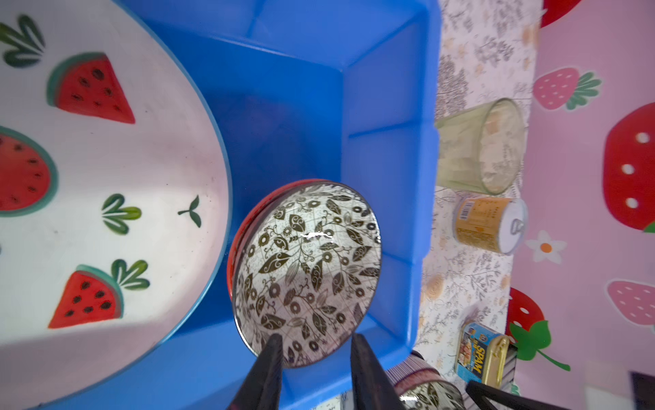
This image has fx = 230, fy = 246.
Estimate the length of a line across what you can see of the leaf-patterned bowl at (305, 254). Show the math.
True size ≈ 11.6 cm
Edge pixels: (303, 181), (309, 363)
Size in the image = √((309 − 303)² + (363 − 181)²) = 182 px
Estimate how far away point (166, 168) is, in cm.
14.0
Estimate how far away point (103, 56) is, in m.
0.120
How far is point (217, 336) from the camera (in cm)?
18.9
